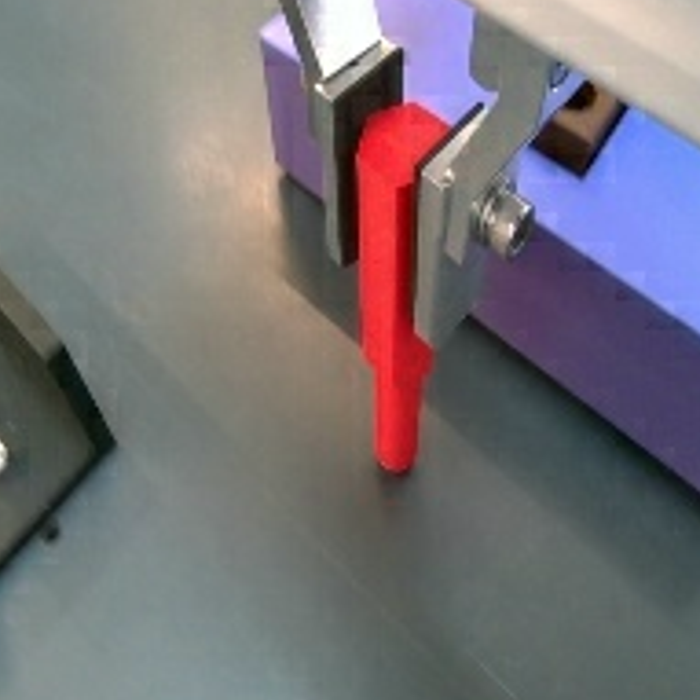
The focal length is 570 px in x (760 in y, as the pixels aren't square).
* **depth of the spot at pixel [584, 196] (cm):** 19
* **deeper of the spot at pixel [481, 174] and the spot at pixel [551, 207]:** spot at pixel [551, 207]
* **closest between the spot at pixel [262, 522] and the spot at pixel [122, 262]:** spot at pixel [262, 522]
